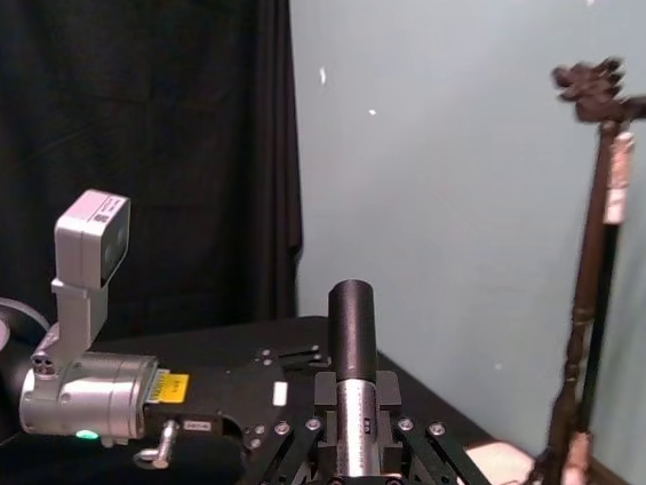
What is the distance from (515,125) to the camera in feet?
1.555

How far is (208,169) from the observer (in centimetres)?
90.9

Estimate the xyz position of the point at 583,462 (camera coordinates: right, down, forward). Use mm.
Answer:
(181, 153, 302)

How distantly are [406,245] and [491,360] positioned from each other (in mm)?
202

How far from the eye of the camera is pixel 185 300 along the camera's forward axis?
3.061ft

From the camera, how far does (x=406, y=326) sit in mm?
637

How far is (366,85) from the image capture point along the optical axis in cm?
71.8

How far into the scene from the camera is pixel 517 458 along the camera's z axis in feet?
1.489

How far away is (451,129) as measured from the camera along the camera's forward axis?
55.7 cm

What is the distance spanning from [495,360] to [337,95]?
525 mm

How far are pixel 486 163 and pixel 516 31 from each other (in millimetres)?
141

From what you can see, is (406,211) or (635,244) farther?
(406,211)

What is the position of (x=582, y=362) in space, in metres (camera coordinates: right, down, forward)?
(0.175, 0.081, 0.294)

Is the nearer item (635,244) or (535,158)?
(635,244)

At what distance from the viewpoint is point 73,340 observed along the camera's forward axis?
0.917 ft

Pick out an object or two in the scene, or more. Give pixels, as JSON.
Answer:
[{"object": "marker", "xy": [351, 332]}]

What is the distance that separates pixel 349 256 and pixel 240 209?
297mm

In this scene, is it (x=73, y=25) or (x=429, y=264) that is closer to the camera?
(x=429, y=264)
